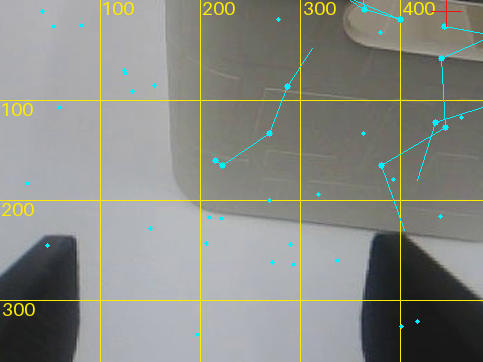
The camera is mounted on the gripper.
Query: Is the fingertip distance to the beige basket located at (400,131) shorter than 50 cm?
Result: Yes.
